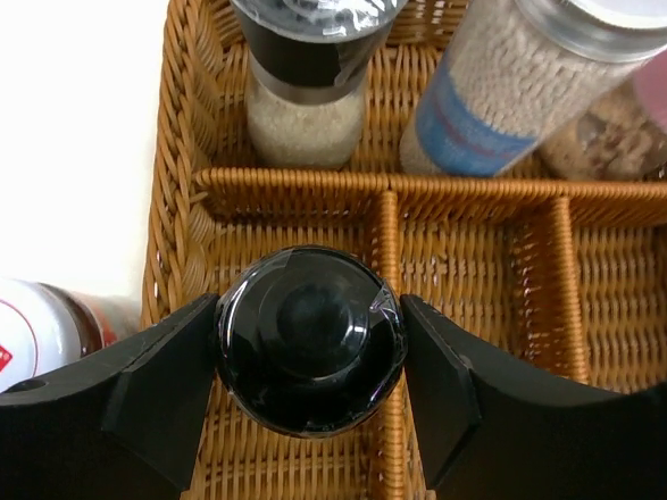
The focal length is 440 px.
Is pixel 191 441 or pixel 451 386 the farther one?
pixel 191 441

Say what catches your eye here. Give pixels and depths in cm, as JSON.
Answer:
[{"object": "red-and-white labelled jar", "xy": [25, 335], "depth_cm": 14.6}, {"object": "black-capped white bottle", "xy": [310, 339], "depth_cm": 11.6}, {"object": "wicker tray", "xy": [178, 148], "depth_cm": 19.8}]

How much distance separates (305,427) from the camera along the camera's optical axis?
11.8 cm

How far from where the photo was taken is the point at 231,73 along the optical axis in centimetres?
26.4

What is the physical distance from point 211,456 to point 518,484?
0.640 feet

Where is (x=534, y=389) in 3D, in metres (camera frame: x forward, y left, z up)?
(0.069, -0.032, -0.022)

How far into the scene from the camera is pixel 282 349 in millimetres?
117

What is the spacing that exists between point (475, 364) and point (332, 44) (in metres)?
0.098

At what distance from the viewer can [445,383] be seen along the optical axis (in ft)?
0.305

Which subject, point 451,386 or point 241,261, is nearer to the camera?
point 451,386

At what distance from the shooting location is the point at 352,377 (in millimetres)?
118

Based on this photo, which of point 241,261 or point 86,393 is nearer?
point 86,393

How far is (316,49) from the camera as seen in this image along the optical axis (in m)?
0.134

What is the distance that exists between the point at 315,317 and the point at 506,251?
0.572 ft

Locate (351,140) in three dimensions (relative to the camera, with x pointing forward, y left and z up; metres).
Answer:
(0.224, -0.009, 0.055)

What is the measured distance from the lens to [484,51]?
15.1cm

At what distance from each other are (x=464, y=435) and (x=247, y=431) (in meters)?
0.169

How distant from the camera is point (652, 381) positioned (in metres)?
0.246
